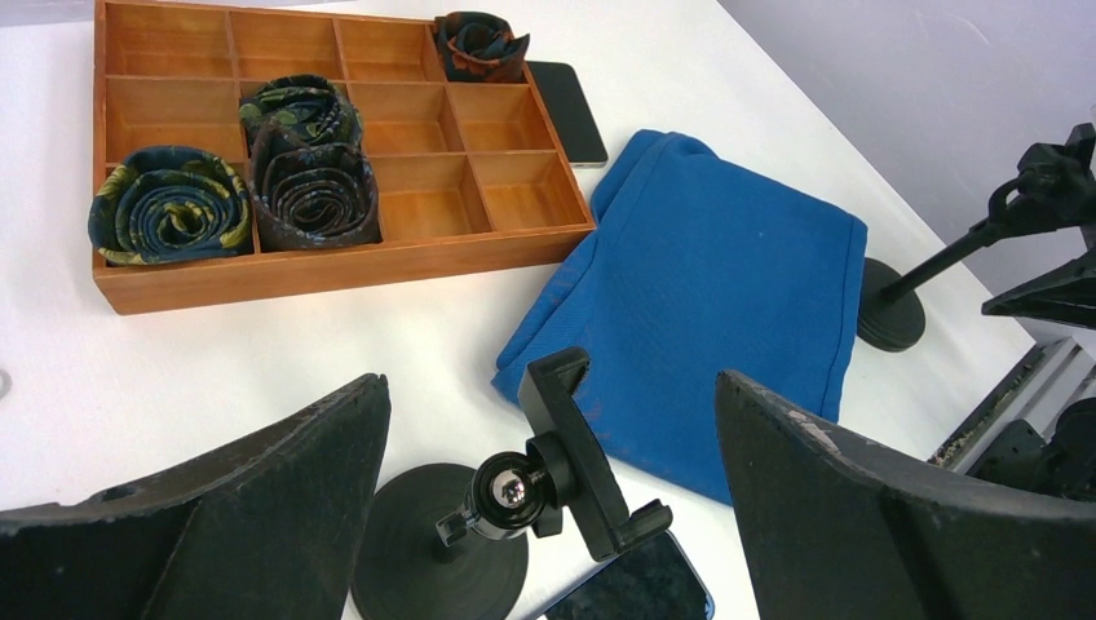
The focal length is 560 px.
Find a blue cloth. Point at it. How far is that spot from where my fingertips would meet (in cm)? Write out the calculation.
Where the fingertips would meet: at (550, 381), depth ≈ 14.9 cm
Blue cloth: at (706, 287), depth ≈ 49.2 cm
Forward = object depth − fingertip depth = 49.2 − 14.9 = 34.3 cm
Right of the fingertips ≈ 13.3 cm
Down from the fingertips ≈ -4.0 cm
Straight-line distance = √(forward² + right² + down²) = √(34.3² + 13.3² + (-4.0)²) = 37.0 cm
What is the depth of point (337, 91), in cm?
42.3
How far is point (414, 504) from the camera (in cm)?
35.7
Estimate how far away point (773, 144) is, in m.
0.700
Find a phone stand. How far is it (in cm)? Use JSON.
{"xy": [454, 567], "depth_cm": 34.2}
